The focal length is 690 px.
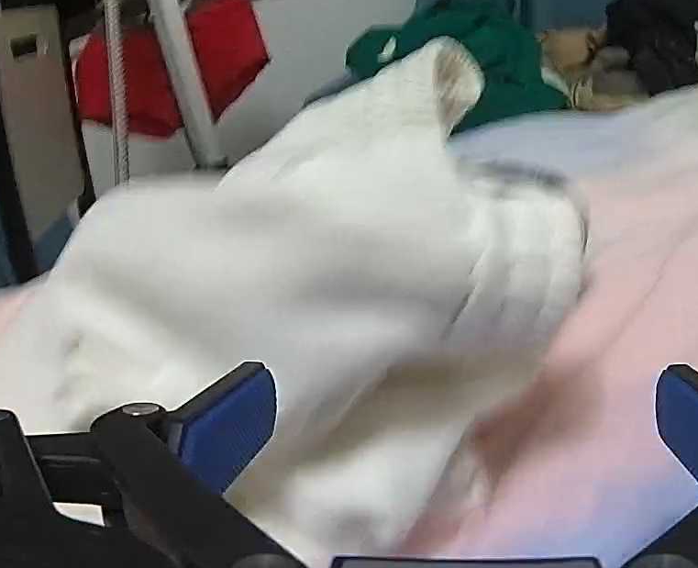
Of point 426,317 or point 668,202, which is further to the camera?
point 668,202

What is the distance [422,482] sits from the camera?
0.749 feet

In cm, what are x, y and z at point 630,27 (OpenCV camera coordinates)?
(54.9, -50.4, 121.0)

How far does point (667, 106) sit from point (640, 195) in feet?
0.561

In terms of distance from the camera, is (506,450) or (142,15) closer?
(506,450)

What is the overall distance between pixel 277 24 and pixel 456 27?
49.4 centimetres

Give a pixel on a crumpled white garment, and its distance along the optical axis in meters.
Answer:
[315,277], 0.198 meters

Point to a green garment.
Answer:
[489,48]

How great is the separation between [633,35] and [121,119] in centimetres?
97.3

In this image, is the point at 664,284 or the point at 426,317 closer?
the point at 426,317

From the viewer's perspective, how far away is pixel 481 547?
0.772 ft

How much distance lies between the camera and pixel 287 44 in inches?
63.28

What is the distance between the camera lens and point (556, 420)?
0.918 feet

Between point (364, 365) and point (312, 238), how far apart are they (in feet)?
0.129

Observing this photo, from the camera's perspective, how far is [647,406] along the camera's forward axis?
266 mm

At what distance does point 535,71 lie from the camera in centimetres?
128.4

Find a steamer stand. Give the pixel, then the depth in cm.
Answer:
(159, 2), 103.1 cm

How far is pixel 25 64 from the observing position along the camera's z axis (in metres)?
1.000

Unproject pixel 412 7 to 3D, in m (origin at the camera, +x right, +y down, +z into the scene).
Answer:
(0.142, -0.669, 1.576)

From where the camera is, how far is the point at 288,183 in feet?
0.660
